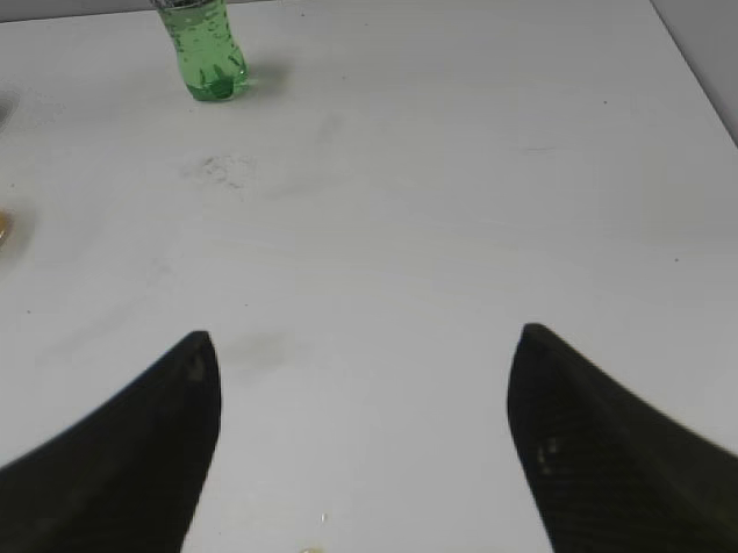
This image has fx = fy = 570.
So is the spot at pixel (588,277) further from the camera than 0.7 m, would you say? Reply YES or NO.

NO

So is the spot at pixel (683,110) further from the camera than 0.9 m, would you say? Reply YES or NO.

NO

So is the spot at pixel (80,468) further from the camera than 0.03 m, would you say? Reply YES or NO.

YES

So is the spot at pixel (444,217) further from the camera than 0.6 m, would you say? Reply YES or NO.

NO

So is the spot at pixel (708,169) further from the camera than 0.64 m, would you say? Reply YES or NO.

NO

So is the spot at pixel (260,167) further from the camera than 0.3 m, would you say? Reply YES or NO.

YES

